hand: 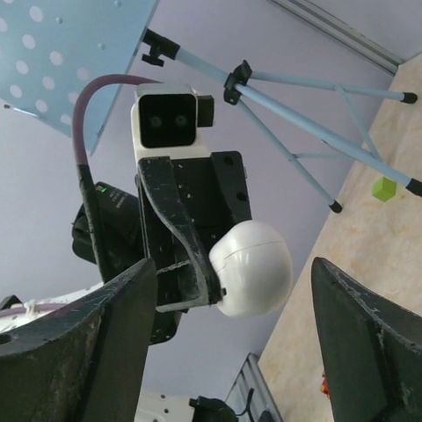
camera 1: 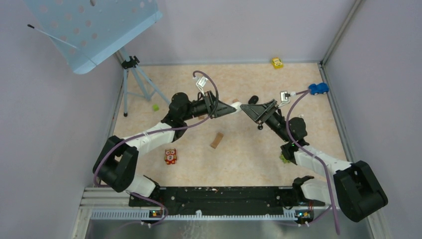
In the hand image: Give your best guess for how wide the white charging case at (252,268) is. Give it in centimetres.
3.3 cm

